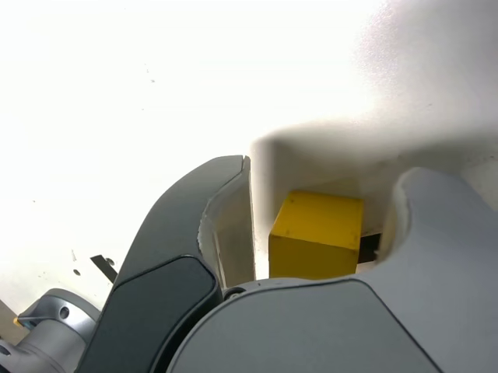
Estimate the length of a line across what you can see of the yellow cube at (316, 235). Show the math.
True size: about 4.0 cm
Edge pixels: (270, 233), (359, 238)
Size in pixels = sqrt((359 - 270)^2 + (238 - 233)^2) = 89 px
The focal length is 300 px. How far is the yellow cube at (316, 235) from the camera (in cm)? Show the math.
Depth = focal length * true size / size in pixels = 300 * 4.0 / 89 = 13.5 cm
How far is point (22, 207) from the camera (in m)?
0.283
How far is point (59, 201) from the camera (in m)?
0.257
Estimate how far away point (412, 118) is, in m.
0.131
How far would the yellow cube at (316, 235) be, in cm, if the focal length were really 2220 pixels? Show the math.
Depth = focal length * true size / size in pixels = 2220 * 4.0 / 89 = 99.8 cm
